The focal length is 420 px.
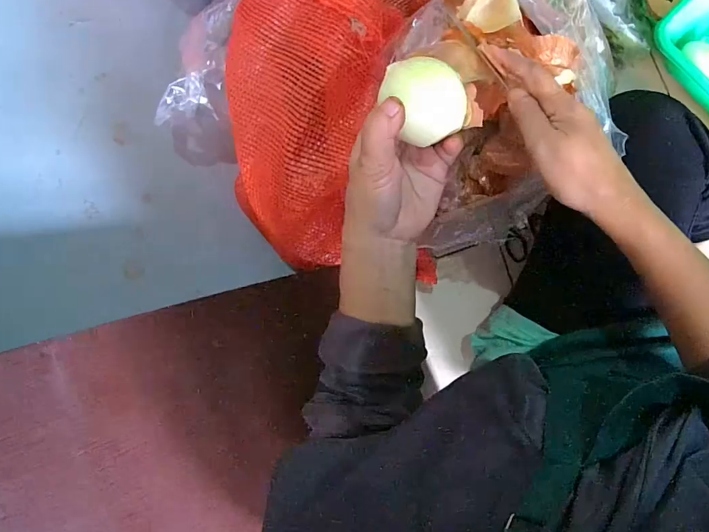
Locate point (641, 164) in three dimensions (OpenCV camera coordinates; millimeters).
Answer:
(283, -104, 334)

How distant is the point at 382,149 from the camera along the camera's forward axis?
255mm

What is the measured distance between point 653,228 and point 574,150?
0.241 feet

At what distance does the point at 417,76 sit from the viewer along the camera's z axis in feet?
0.831

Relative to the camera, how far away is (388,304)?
12.67 inches

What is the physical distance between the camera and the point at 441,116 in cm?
25.8

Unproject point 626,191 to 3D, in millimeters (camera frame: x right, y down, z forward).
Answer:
(171, -48, 220)

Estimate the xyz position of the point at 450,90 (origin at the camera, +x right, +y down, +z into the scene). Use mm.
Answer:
(60, -118, 254)

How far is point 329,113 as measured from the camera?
1.146ft

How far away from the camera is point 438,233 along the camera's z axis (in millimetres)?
419

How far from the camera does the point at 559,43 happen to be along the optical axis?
0.888ft

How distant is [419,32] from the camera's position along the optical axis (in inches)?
14.05

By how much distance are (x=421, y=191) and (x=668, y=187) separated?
25.2 centimetres

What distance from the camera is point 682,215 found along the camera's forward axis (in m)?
0.303
